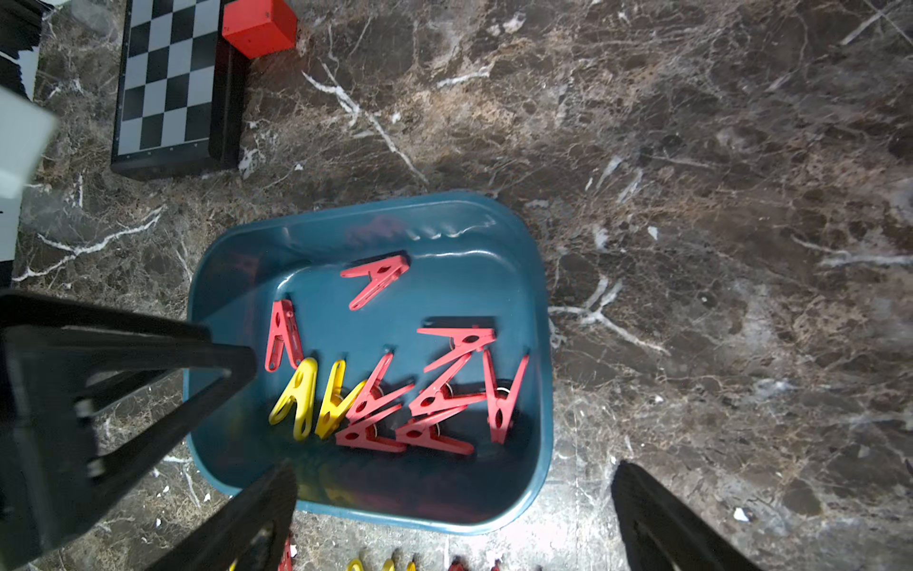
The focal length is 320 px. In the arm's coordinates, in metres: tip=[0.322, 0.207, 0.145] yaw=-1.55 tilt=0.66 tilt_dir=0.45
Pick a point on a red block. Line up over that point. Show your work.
Red block: at (259, 24)
Going straight down, the gripper lands at: (510, 401)
Gap right in the picture ≈ -0.211 m
Gap up in the picture ≈ 0.292 m
Picture right, in the arm's axes = (cos(yaw), sin(yaw)) = (cos(-1.55), sin(-1.55)) = (0.021, -1.000)
Picture up, in the arm's axes = (-sin(yaw), cos(yaw)) = (1.000, 0.021)
Move = gap right · picture right + gap up · picture up = -0.211 · (0.021, -1.000) + 0.292 · (1.000, 0.021) = (0.288, 0.217) m
Target = tip + move = (0.322, 0.207) + (0.288, 0.217) = (0.610, 0.424) m
Distance to move = √(0.288² + 0.217²) = 0.361 m
Lined up already (within 0.02 m)? 0.361 ≥ 0.02, so no
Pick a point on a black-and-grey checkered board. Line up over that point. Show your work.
Black-and-grey checkered board: at (169, 84)
Going straight down, the gripper lands at: (510, 401)
Gap right in the picture ≈ -0.319 m
Gap up in the picture ≈ 0.263 m
Picture right, in the arm's axes = (cos(yaw), sin(yaw)) = (cos(-1.55), sin(-1.55)) = (0.021, -1.000)
Picture up, in the arm's axes = (-sin(yaw), cos(yaw)) = (1.000, 0.021)
Move = gap right · picture right + gap up · picture up = -0.319 · (0.021, -1.000) + 0.263 · (1.000, 0.021) = (0.256, 0.325) m
Target = tip + move = (0.322, 0.207) + (0.256, 0.325) = (0.578, 0.532) m
Distance to move = √(0.256² + 0.325²) = 0.414 m
Lined up already (within 0.02 m)? 0.414 ≥ 0.02, so no
